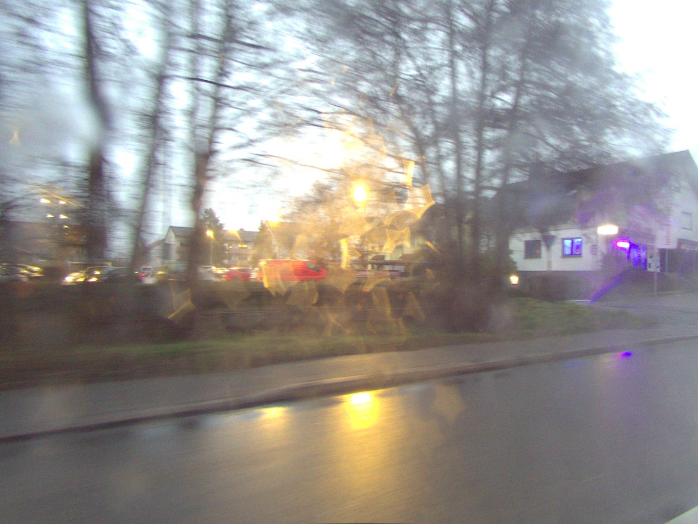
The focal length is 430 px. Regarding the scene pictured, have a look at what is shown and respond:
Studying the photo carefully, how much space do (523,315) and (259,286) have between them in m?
9.03

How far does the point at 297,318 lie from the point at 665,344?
31.8 ft

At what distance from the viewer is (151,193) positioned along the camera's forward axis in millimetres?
8134

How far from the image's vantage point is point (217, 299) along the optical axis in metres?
13.4

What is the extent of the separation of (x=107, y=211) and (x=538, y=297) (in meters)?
15.9

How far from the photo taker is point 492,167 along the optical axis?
389 inches

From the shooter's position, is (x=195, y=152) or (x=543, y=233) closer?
(x=195, y=152)

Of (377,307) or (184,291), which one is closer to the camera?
(184,291)

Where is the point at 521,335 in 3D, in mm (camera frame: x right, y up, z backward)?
(3888, -1595, -9532)

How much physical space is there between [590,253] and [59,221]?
24032 mm

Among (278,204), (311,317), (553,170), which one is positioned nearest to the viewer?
(553,170)

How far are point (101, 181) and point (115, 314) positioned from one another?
7.89 ft

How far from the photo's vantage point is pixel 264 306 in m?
13.5

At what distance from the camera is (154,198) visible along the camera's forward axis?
27.2 ft

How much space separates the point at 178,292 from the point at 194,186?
215cm

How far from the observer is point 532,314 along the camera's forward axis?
1445cm

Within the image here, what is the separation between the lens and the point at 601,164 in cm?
855

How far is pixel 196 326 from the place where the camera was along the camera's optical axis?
343 inches

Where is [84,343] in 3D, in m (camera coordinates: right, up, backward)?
(-4.75, -1.41, -7.93)

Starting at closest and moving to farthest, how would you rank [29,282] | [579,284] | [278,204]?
[29,282]
[278,204]
[579,284]

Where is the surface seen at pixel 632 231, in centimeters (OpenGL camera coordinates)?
(905, 93, -1338)

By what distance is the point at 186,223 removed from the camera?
9.29m
